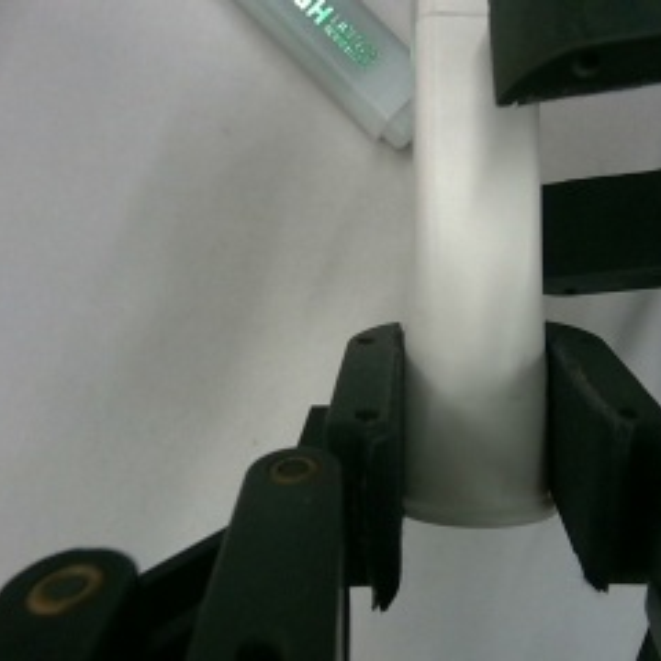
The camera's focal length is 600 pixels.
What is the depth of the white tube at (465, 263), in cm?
8.4
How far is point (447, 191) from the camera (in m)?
0.08
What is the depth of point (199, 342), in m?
0.17
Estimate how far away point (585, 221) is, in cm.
12.5
